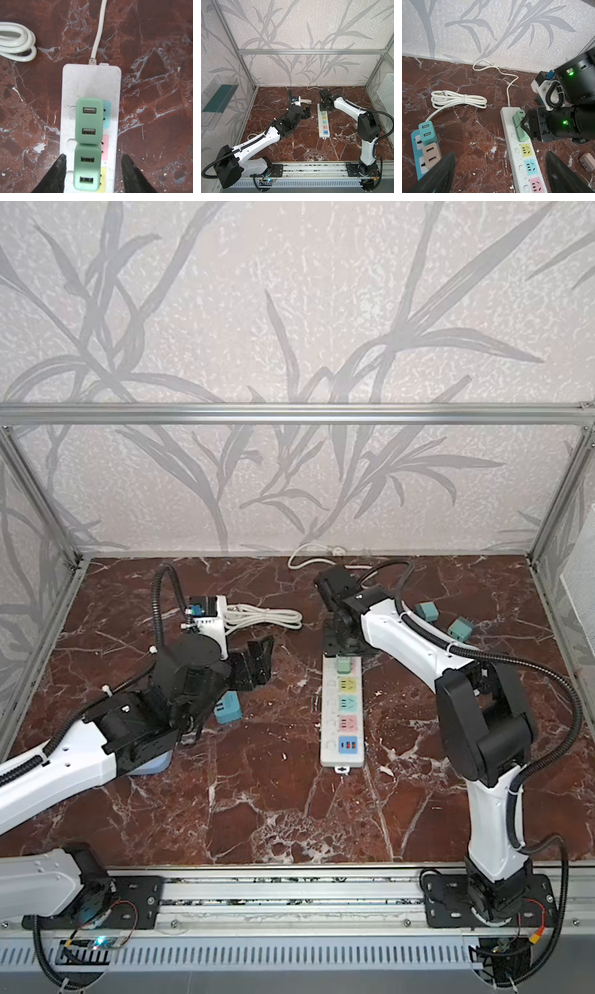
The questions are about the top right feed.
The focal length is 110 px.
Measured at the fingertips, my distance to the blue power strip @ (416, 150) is 254 mm.
